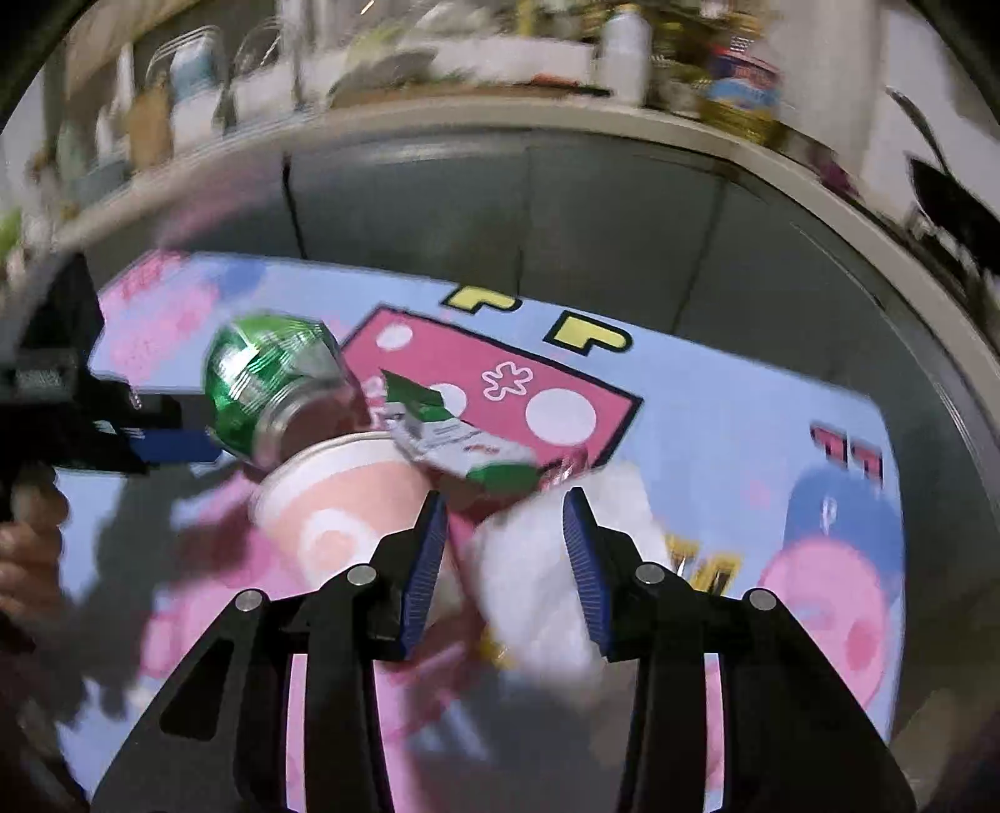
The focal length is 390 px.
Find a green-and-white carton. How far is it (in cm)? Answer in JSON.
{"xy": [463, 444], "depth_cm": 16.2}
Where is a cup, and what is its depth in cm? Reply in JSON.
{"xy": [338, 501], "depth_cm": 14.0}
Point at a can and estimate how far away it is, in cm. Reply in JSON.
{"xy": [269, 382], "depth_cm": 17.4}
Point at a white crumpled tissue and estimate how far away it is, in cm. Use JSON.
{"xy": [544, 563], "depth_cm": 14.4}
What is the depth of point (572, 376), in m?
0.245
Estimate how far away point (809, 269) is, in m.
0.401
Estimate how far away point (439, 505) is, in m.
0.115
